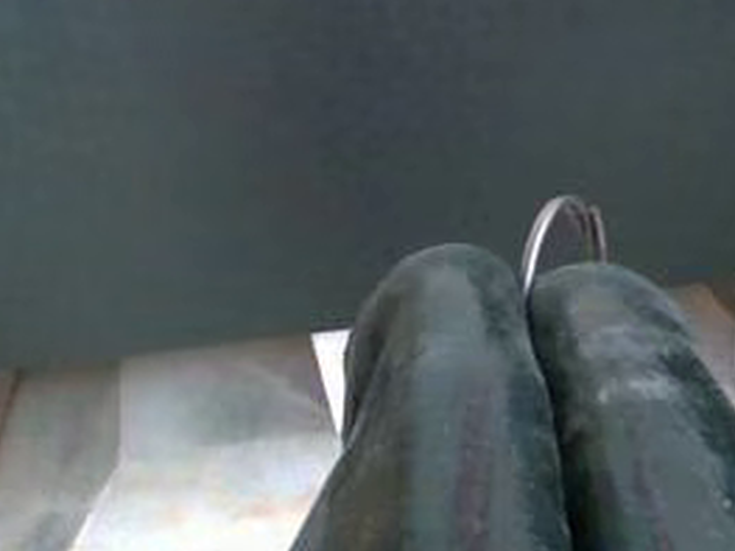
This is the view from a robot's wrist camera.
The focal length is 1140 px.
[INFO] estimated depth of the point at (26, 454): 46 inches
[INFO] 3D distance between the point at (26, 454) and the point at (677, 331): 46 inches
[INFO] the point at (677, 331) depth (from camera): 3 inches
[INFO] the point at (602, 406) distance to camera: 3 inches
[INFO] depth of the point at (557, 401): 3 inches
